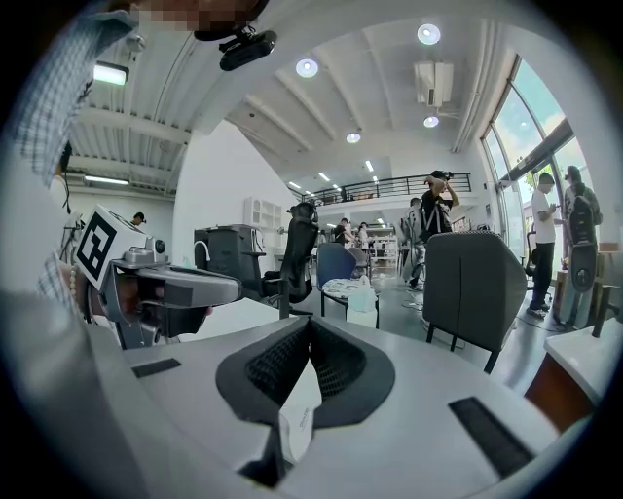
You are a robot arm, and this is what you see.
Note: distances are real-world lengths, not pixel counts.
How far is pixel (303,298) located from pixel (331,282)? A rough figure will do. -> About 1 ft.
Does pixel (407,124) lie farther from the camera than pixel (209,200)? Answer yes or no. -> Yes.
Quick one: depth of pixel (331,282)? A rough figure will do. -> About 4 ft.
How far is pixel (303,298) from where the picture was taken? A rough figure will do. -> About 4 ft.
is pixel (200,178) more distant from the lens than pixel (214,171)
Answer yes or no. -> No.
